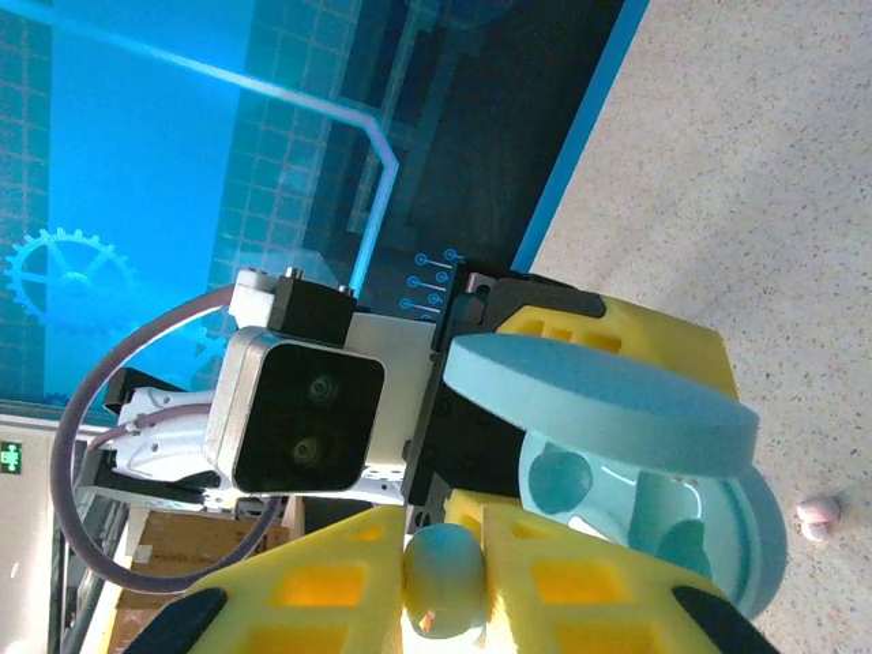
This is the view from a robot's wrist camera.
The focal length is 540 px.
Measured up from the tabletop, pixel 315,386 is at 31.9 centimeters.
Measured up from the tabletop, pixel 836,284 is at 0.0 centimeters.
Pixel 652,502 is 26.0 centimeters above the tabletop.
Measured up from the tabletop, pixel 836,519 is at 0.0 centimeters.
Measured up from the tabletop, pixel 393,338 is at 29.3 centimeters.
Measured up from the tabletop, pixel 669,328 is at 24.9 centimeters.
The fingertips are 30.0 centimeters off the tabletop.
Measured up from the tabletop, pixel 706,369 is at 24.1 centimeters.
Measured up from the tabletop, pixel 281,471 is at 32.3 centimeters.
